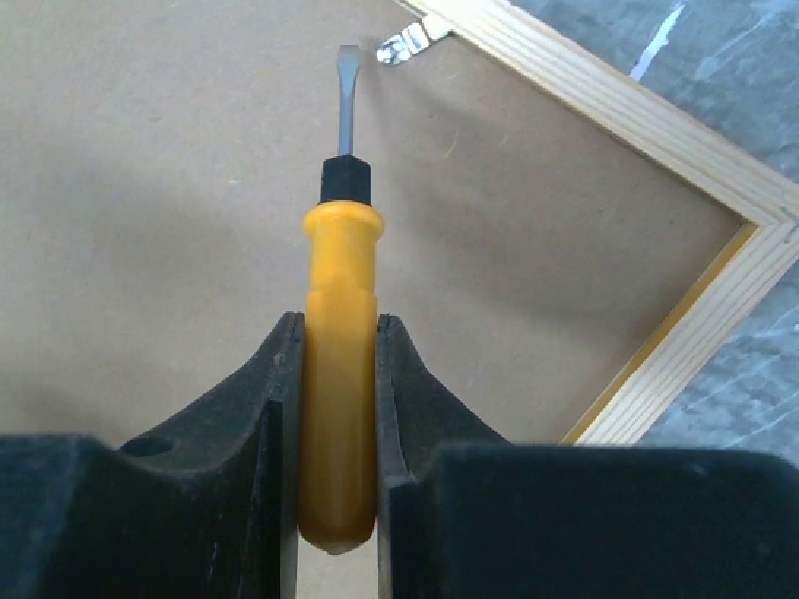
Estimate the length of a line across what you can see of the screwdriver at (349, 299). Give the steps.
Real size: about 1.4 cm
Edges: (307, 299), (375, 300)
Apparent size = sqrt((375 - 307)^2 + (300 - 299)^2) = 68 px
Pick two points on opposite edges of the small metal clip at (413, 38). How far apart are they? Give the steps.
Real size: about 2.3 cm
Edges: (379, 60), (445, 19)
Apparent size = sqrt((445 - 379)^2 + (60 - 19)^2) = 78 px
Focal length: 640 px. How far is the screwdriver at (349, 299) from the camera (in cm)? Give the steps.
Depth = focal length * real size / apparent size = 640 * 1.4 / 68 = 13.2 cm
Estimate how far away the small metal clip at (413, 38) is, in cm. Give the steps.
Depth = focal length * real size / apparent size = 640 * 2.3 / 78 = 18.9 cm
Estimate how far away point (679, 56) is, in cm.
18.6
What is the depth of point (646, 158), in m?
0.184
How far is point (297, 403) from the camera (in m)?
0.104
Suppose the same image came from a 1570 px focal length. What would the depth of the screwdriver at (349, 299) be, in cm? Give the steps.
Depth = focal length * real size / apparent size = 1570 * 1.4 / 68 = 32.3 cm
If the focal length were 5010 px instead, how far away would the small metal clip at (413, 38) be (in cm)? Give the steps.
Depth = focal length * real size / apparent size = 5010 * 2.3 / 78 = 147.7 cm
